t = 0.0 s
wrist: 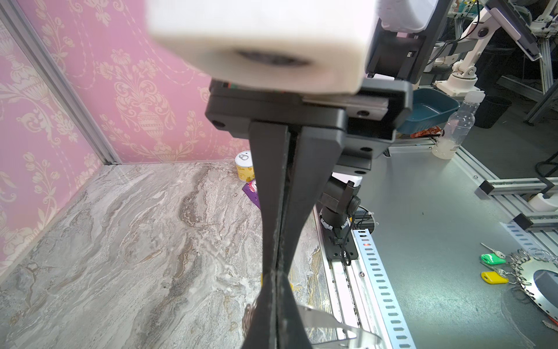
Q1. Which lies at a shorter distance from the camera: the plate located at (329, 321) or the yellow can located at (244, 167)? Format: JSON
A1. {"value": "plate"}

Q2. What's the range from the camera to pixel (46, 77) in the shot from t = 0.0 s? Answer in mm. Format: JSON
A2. {"value_mm": 542}

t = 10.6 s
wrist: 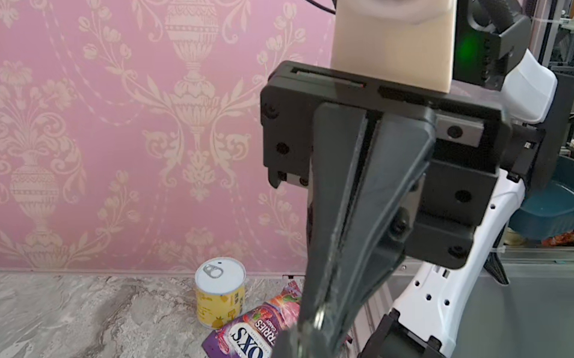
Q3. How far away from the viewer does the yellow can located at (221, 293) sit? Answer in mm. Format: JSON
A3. {"value_mm": 608}

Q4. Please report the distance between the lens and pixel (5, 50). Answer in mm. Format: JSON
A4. {"value_mm": 620}

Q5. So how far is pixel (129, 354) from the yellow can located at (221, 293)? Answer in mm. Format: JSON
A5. {"value_mm": 140}

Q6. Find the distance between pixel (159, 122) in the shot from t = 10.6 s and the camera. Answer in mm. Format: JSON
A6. {"value_mm": 677}

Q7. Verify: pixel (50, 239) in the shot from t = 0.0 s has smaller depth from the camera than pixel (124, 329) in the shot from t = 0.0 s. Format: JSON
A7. {"value": false}

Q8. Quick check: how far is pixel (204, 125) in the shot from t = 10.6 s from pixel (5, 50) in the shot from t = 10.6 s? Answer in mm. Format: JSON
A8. {"value_mm": 319}

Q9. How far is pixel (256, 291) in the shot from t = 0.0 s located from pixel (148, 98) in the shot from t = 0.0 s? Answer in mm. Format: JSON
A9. {"value_mm": 617}

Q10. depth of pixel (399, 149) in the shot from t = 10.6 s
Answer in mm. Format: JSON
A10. {"value_mm": 141}

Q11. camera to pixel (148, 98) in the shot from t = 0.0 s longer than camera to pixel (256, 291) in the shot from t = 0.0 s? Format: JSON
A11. {"value": true}

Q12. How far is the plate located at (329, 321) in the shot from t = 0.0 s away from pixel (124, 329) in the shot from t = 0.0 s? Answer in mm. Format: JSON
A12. {"value_mm": 379}

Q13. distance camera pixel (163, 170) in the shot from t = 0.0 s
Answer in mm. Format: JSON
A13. {"value_mm": 667}

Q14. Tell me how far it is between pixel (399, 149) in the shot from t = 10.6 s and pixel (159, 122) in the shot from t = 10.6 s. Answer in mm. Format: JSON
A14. {"value_mm": 597}

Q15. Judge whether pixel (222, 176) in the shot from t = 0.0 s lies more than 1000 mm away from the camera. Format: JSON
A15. {"value": false}

